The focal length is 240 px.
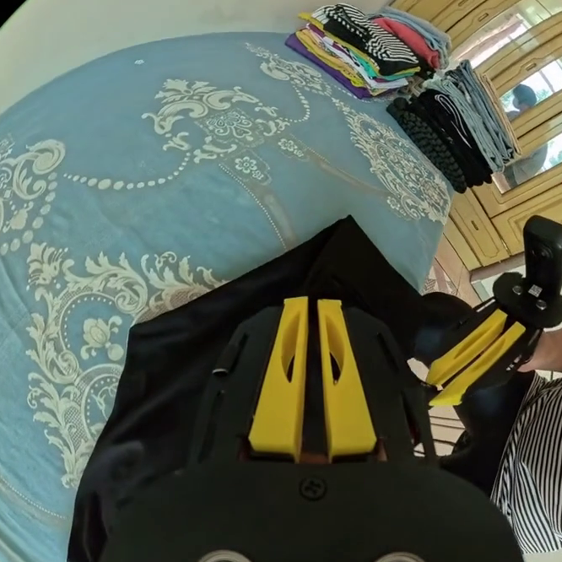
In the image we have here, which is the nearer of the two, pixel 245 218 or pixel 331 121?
pixel 245 218

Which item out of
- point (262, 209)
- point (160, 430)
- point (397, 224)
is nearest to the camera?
point (160, 430)

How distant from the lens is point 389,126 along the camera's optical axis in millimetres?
661

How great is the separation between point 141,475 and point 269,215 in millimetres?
380

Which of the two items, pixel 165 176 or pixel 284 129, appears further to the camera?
pixel 284 129

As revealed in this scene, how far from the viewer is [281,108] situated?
1.573 feet

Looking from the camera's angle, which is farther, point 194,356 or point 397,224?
point 397,224

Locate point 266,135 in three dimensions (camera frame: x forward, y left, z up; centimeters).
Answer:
(43.0, 3.6, 28.9)

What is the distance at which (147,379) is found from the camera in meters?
0.22

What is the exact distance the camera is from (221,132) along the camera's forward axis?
1.284ft

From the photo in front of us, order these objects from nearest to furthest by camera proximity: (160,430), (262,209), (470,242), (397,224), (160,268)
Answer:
(160,430), (160,268), (262,209), (397,224), (470,242)

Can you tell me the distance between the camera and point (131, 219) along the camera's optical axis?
28.6 centimetres

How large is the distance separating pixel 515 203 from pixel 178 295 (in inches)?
75.63

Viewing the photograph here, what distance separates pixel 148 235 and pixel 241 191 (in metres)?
0.15

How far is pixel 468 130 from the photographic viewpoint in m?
0.56

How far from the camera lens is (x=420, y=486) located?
3.6cm

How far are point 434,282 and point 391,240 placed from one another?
1178 millimetres

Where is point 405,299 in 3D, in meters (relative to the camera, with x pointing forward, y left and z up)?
(0.369, -0.213, -0.027)

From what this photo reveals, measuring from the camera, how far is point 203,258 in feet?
1.01

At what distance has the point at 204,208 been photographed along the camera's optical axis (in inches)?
13.03

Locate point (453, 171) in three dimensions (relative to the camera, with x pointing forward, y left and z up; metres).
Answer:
(0.672, -0.605, 0.423)

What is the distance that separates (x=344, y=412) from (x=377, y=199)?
510mm

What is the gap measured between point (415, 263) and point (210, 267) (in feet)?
1.33
